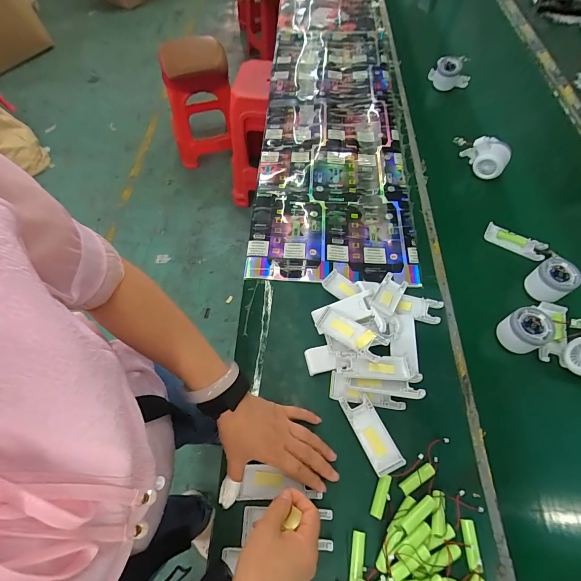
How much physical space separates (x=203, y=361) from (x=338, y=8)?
1.42 meters

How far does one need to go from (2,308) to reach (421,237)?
0.60 meters

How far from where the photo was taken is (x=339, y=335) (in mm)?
496

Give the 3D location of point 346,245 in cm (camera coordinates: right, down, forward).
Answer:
(10.6, -8.4, 61.1)

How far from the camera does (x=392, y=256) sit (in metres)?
0.59

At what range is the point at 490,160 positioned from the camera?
0.67 meters

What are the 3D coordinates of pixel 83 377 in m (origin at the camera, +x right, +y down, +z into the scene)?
(-0.121, 0.051, 0.190)

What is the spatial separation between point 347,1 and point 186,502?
68.95 inches

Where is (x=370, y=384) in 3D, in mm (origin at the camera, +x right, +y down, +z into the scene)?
(112, 133, 456)

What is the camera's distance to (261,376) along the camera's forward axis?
0.49 metres

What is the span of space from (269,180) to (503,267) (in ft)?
1.62

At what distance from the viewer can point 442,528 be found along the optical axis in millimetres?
373

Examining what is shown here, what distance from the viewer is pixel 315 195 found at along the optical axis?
68.5 cm

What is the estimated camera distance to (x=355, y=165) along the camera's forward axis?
2.346 ft

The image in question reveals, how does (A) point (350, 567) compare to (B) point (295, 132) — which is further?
(B) point (295, 132)

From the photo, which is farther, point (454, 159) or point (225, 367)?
point (454, 159)

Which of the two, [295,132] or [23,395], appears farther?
[295,132]

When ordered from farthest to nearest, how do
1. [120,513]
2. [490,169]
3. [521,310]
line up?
[490,169]
[521,310]
[120,513]

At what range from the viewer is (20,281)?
160mm

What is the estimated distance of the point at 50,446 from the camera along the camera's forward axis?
0.633 feet

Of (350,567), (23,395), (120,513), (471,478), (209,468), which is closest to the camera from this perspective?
(23,395)

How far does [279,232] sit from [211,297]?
88.8 centimetres

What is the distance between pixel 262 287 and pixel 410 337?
0.25 m
